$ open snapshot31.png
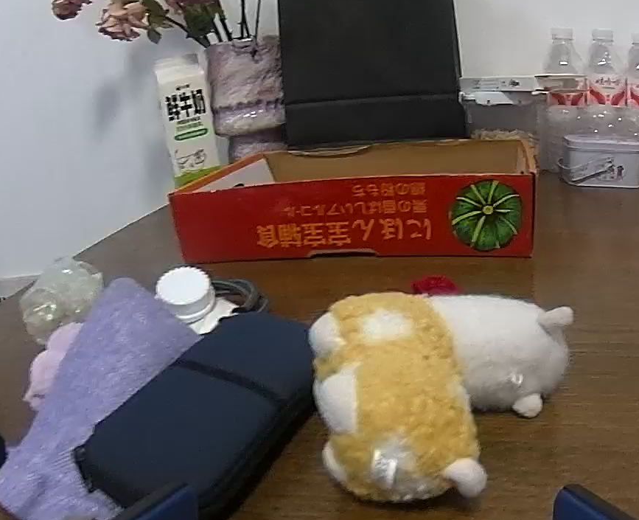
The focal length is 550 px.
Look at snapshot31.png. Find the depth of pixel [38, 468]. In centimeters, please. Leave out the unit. 22.7
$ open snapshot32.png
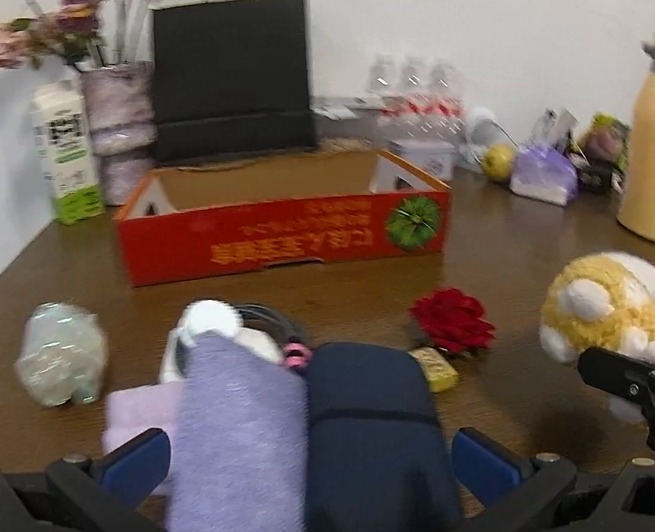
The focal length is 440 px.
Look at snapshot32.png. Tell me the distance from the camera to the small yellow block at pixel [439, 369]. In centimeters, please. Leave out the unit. 27.2
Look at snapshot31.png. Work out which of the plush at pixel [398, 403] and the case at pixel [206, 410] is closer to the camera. plush
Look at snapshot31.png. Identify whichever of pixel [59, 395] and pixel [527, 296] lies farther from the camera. pixel [527, 296]
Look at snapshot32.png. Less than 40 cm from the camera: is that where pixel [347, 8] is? no
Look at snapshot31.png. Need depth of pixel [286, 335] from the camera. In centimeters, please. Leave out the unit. 28.1
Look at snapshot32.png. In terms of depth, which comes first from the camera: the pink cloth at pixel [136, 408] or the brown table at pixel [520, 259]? pink cloth
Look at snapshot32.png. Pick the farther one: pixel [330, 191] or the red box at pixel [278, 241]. pixel [330, 191]
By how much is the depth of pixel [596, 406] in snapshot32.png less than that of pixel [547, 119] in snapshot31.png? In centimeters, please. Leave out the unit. 48.0
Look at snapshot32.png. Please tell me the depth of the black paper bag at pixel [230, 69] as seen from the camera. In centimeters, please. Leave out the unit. 64.9
